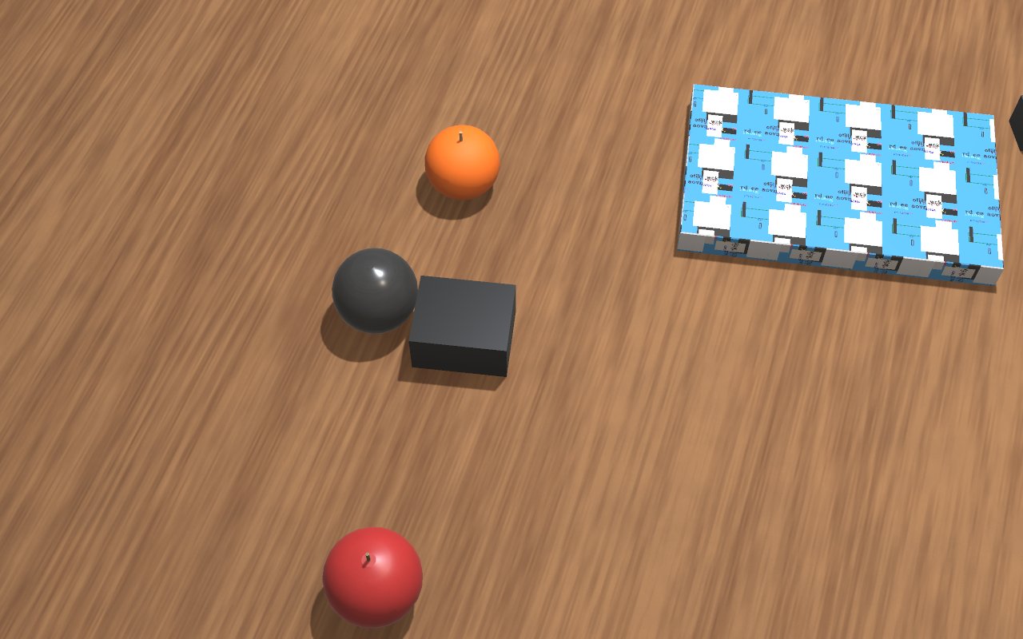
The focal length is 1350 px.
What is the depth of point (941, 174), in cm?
111.7
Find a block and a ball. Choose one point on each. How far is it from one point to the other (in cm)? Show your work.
Block: at (463, 326), depth ~ 102.3 cm
Ball: at (375, 291), depth ~ 101.5 cm
Difference in the image plane ~ 7.1 cm
Depth difference = 102.3 - 101.5 = 0.8 cm
Straight-line distance = sqrt(difference in the image plane**2 + depth difference**2) = sqrt(7.1**2 + 0.8**2) = 7.1 cm
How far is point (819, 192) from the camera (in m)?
1.107
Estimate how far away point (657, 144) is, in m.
1.168
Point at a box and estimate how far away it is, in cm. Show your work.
Position in the image: (841, 185)
Edges: (684, 168), (998, 201)
Span in pixels = sqrt((998 - 684)**2 + (201 - 168)**2) = 316 px
Actual span ~ 25.7 cm
Depth = focal length * actual span / span in pixels = 1350 * 25.7 / 316 = 109.8 cm
